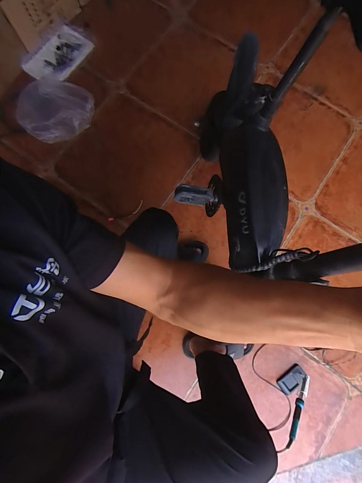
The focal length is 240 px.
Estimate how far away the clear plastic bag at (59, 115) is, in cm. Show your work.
Edges: (15, 111), (94, 111)
True size across the line of sight ≈ 33.2 cm
Size in the image = 94 - 15 = 79 px
Depth = focal length × true size / size in the image = 240 × 33.2 / 79 = 100.9 cm
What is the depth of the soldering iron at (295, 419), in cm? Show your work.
Edges: (309, 376), (282, 452)
True size across the line of sight ≈ 25.8 cm
Size in the image = √((309 - 282)² + (452 - 376)²) = 81 px
Depth = focal length × true size / size in the image = 240 × 25.8 / 81 = 76.4 cm
